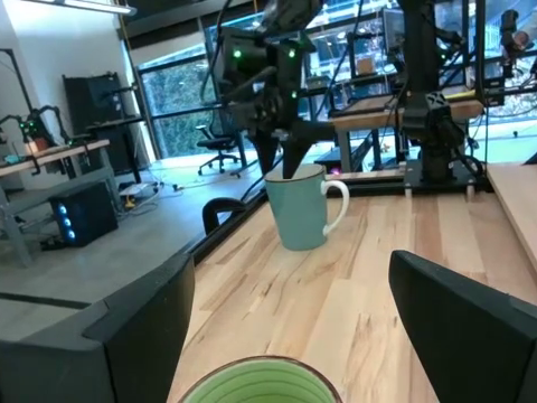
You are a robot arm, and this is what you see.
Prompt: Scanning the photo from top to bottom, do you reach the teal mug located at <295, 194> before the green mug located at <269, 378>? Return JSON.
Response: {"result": "yes"}

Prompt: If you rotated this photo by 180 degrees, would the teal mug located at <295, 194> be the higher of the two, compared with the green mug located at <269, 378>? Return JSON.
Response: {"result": "no"}

